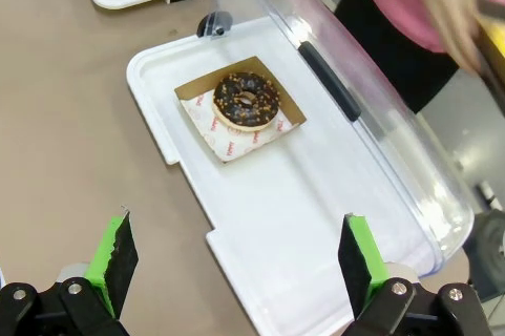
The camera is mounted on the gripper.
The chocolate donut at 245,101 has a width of 9 centimeters.
